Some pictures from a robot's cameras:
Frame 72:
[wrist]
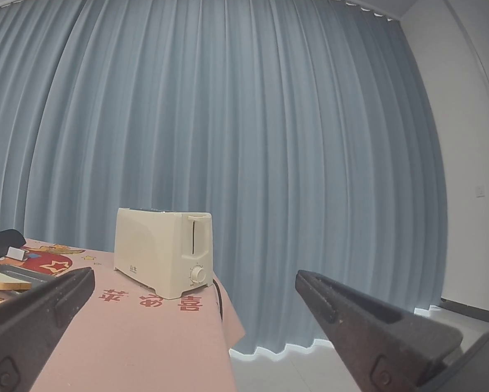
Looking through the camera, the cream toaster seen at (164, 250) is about 14.8 inches away.
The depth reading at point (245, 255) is 48.6 inches.
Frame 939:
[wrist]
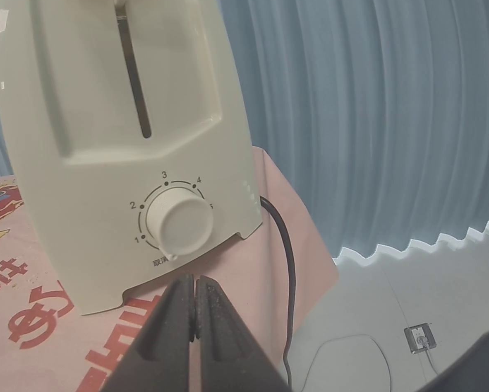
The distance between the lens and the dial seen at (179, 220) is 3.5 inches.
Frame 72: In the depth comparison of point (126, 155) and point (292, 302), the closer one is point (126, 155).
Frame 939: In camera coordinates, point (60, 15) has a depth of 1.8 inches.
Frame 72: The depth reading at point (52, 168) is 38.8 inches.
